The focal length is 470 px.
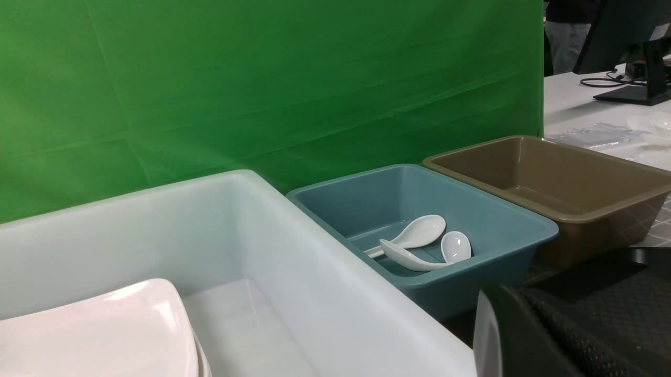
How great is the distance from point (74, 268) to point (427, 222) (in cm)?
45.4

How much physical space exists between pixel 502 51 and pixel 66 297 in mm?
720

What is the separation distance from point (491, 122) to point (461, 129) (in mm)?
64

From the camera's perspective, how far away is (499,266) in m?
0.496

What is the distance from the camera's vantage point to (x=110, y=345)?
499mm

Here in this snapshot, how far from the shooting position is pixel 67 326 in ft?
1.732

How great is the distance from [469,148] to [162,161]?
1.580 ft

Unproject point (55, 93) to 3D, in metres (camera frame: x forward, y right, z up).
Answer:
(0.530, -0.313, 0.112)

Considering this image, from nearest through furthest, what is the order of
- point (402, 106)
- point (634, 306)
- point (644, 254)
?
point (634, 306), point (644, 254), point (402, 106)

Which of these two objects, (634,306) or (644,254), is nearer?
(634,306)

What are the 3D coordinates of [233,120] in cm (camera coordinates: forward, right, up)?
(62.4, -13.7, 9.8)

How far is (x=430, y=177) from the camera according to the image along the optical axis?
0.700 metres

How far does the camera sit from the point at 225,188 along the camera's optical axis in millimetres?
601

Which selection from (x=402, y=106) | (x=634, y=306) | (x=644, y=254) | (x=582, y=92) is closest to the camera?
(x=634, y=306)

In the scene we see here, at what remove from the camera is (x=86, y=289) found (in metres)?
0.555

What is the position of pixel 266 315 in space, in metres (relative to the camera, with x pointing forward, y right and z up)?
(0.550, -0.082, -0.142)

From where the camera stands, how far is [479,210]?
0.622 metres

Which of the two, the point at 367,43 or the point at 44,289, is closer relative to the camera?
the point at 44,289

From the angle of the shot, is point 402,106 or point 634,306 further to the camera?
point 402,106

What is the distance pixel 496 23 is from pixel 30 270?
73.0cm

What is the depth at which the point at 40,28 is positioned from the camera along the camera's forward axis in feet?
1.656

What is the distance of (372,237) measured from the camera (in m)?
0.711

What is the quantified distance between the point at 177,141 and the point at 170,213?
0.307ft
